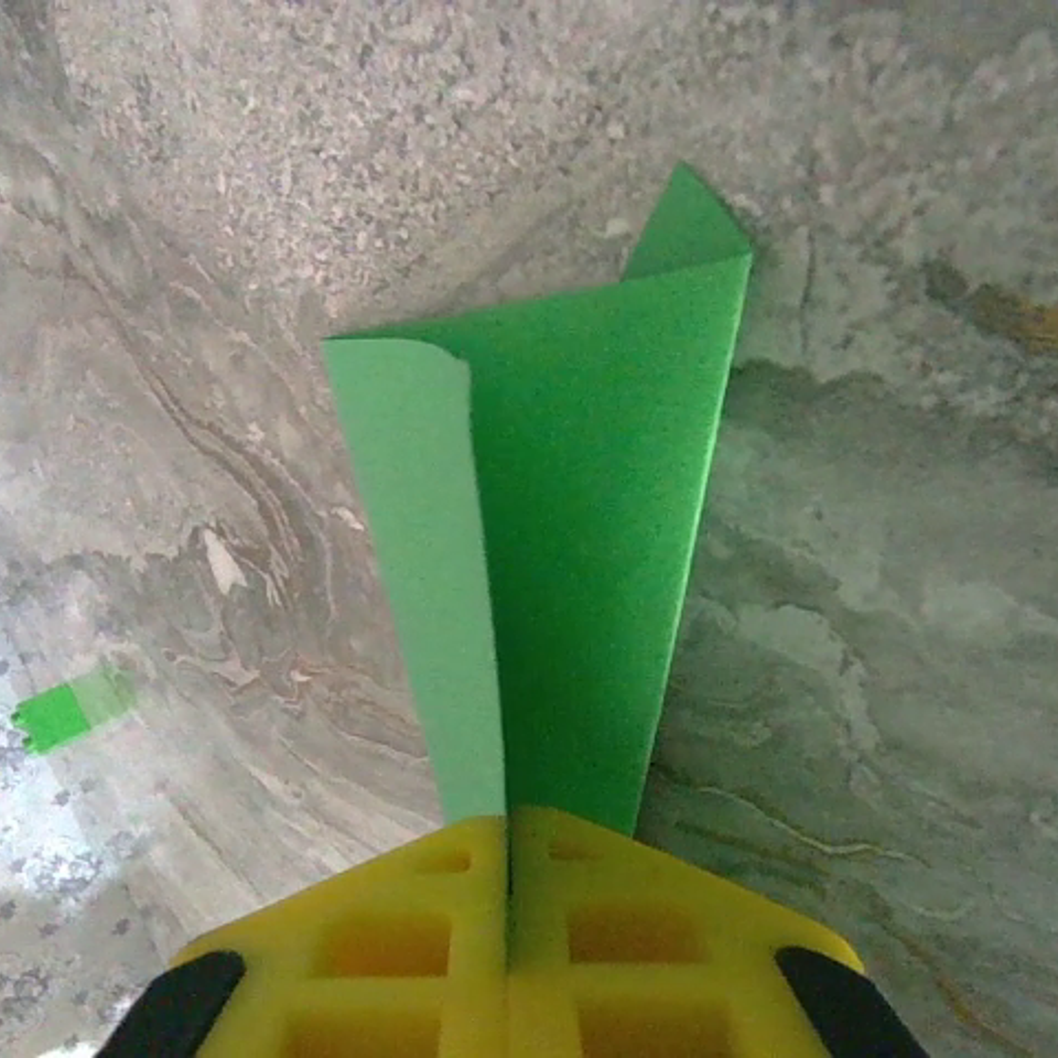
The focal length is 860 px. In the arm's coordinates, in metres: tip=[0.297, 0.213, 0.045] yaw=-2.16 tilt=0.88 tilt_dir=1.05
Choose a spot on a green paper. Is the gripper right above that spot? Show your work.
Green paper: at (596, 384)
Spot straight below the gripper: (687, 731)
Gap right in the picture ≈ -0.013 m
Gap up in the picture ≈ 0.044 m
Picture right, in the arm's axes = (cos(yaw), sin(yaw)) = (cos(-2.16), sin(-2.16)) = (-0.556, -0.831)
Picture up, in the arm's axes = (-sin(yaw), cos(yaw)) = (0.831, -0.556)
Move = gap right × picture right + gap up × picture up = -0.013 × (-0.556, -0.831) + 0.044 × (0.831, -0.556) = (0.044, -0.014) m
New position = tip + move = (0.297, 0.213) + (0.044, -0.014) = (0.341, 0.199) m
Length of the move = √(0.044² + (-0.014)²) = 0.046 m
Lined up (within 0.02 m)? 0.046 ≥ 0.02, so no
